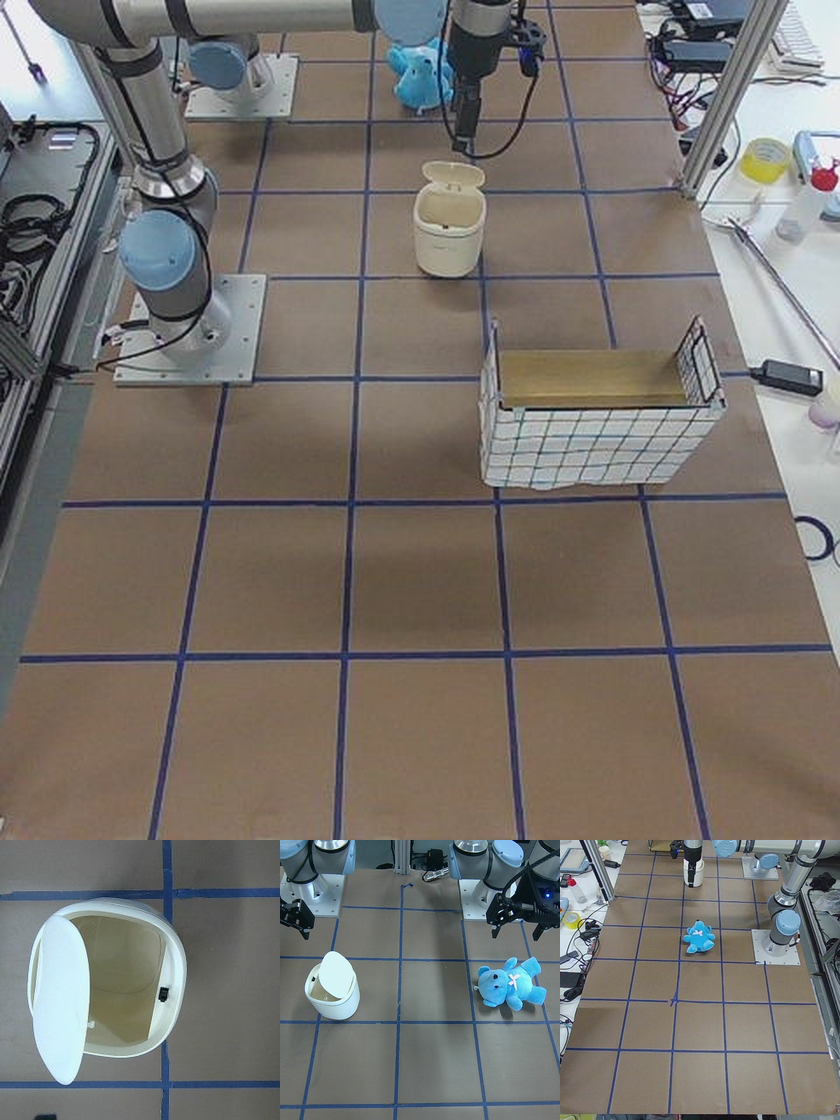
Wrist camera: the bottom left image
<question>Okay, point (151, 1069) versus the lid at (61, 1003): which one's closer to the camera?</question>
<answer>the lid at (61, 1003)</answer>
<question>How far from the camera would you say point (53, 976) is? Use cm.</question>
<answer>roughly 29.9 centimeters</answer>
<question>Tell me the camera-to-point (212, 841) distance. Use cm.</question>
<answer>roughly 42.3 centimeters</answer>
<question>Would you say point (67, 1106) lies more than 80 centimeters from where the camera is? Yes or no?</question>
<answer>no</answer>
